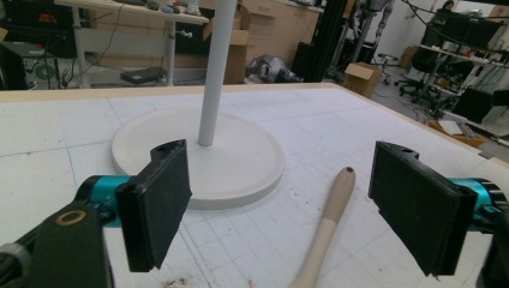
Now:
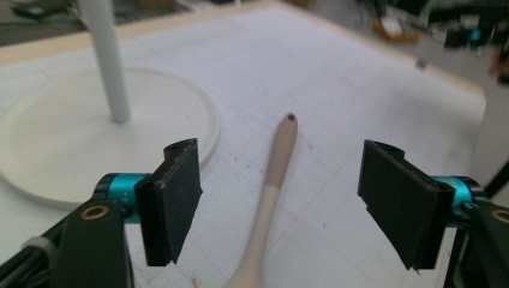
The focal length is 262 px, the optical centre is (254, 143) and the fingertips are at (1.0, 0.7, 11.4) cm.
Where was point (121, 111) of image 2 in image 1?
[207, 137]
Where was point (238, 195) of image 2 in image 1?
[296, 222]
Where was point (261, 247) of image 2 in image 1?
[316, 268]
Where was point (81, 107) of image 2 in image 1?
[176, 130]
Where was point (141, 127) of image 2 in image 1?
[219, 153]
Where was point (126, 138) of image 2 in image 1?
[207, 158]
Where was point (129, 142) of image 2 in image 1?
[208, 162]
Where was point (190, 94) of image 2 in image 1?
[260, 137]
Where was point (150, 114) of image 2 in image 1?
[228, 145]
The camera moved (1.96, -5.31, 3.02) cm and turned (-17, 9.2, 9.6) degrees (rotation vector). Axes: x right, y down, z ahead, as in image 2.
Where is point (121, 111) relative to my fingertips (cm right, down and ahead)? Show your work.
Match in image 1: (207, 137)
Lens distortion: small
Corrected for the turn = (207, 137) rotated by (17, -9.2, -9.6) degrees = (151, 67)
Parallax in y = 67 − 111 = -44 px
Pixels from centre = 67 − 143 = -76 px
Depth = (focal length × move down − pixels from centre × move ahead) ÷ parallax = (262 × (-5.31) − (-76) × 3.02) ÷ (-44) = (-1391.22 − (-229.52)) ÷ (-44) = -1161.7 ÷ (-44) = 26.4 cm
Right of the camera ≈ -13.5 cm
Down from the camera ≈ -3.4 cm
From the fingertips = (right, down, depth) − fingertips = (-13.5, -3.4, 26.4) − (1.0, 0.7, 11.4) = (-14.5, -4.1, 15.0) cm
Between the fingers? no
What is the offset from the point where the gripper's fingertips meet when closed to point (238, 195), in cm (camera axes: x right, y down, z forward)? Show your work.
Match in image 1: (296, 222)
Lens distortion: small
Corrected for the turn = (296, 222) rotated by (17, -9.2, -9.6) degrees = (258, 137)
Parallax in y = 137 − 195 = -58 px
Pixels from centre = 137 − 143 = -6 px
Depth = (focal length × move down − pixels from centre × move ahead) ÷ parallax = (262 × (-5.31) − (-6) × 3.02) ÷ (-58) = (-1391.22 − (-18.12)) ÷ (-58) = -1373.1 ÷ (-58) = 23.7 cm
Right of the camera = (x − centre x) × depth ÷ focal length = (238 − 254) × 23.7 ÷ 262 = -1.4 cm
Down from the camera = (y − centre y) × depth ÷ focal length = (195 − 143) × 23.7 ÷ 262 = 4.7 cm
From the fingertips = (right, down, depth) − fingertips = (-1.4, 4.7, 23.7) − (1.0, 0.7, 11.4) = (-2.4, 4.0, 12.3) cm
Between the fingers? no
